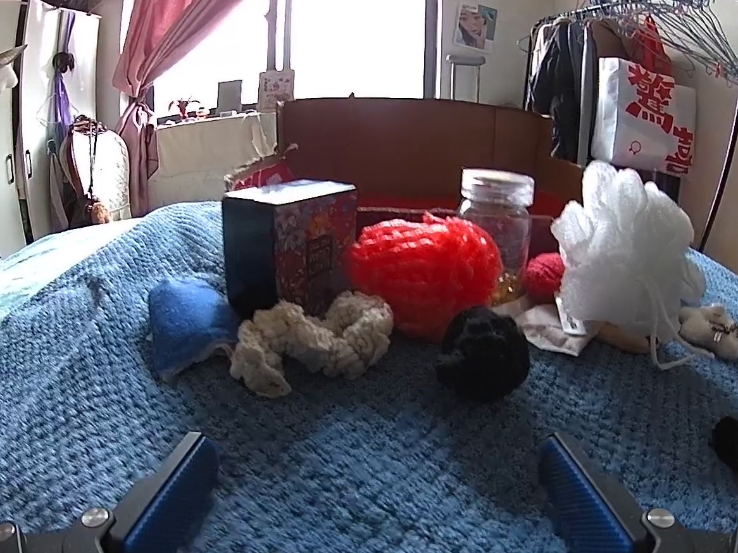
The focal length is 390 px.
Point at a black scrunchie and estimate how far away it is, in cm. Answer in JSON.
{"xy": [481, 354], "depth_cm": 12.9}
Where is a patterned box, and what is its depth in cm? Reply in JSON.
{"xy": [288, 247], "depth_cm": 17.7}
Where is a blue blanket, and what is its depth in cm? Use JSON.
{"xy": [376, 519], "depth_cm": 9.8}
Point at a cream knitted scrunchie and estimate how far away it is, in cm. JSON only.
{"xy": [313, 341], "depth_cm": 14.4}
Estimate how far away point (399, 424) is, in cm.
13.5
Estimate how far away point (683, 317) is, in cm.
20.3
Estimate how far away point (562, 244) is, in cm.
16.6
